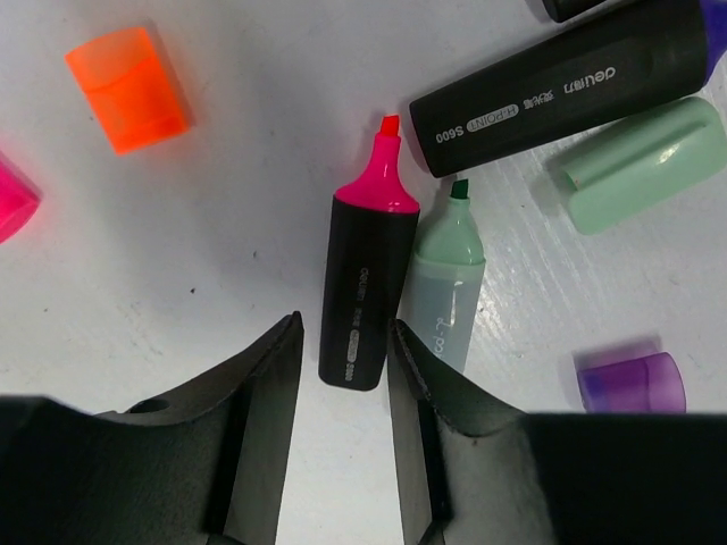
Someone behind the camera is looking at the purple cap at column 644, row 385. Which way should they turn their head to see the pink cap at column 18, row 201, left or right?
Left.
To line the orange cap at column 117, row 68 up horizontally with the purple cap at column 644, row 385 in the image, which way should it slide, right or left?
Right.
Splitting the photo down the middle, which half would be safe to throw away if the pink cap at column 18, row 201 is needed, left or right?
Right.
